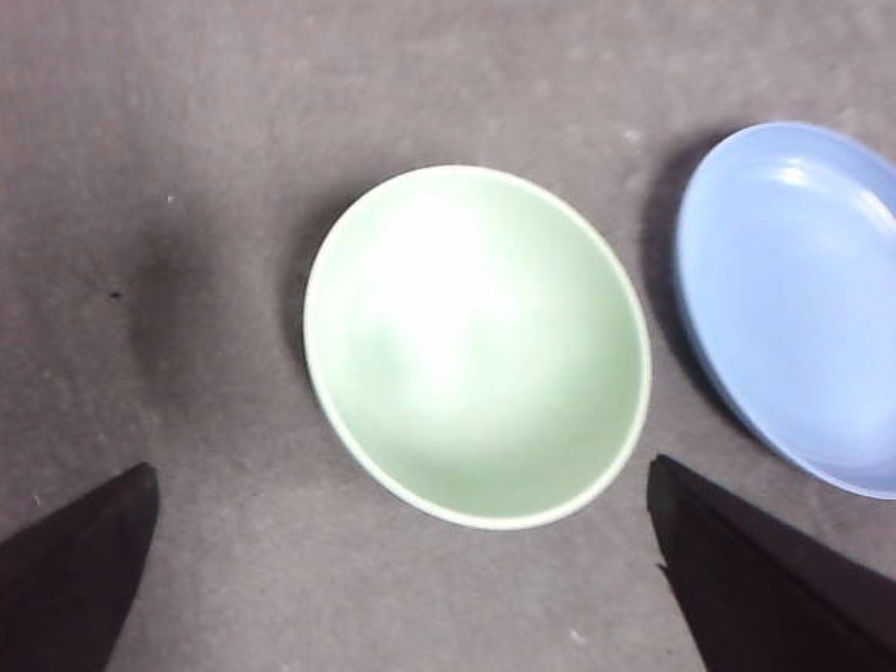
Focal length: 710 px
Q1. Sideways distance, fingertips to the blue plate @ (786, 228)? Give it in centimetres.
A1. 20.8 centimetres right

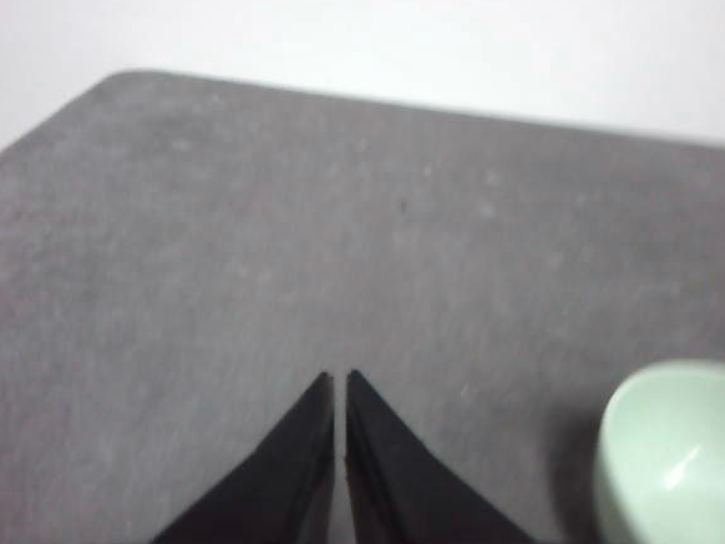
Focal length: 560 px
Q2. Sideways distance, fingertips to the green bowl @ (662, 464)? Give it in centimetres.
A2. 14.4 centimetres right

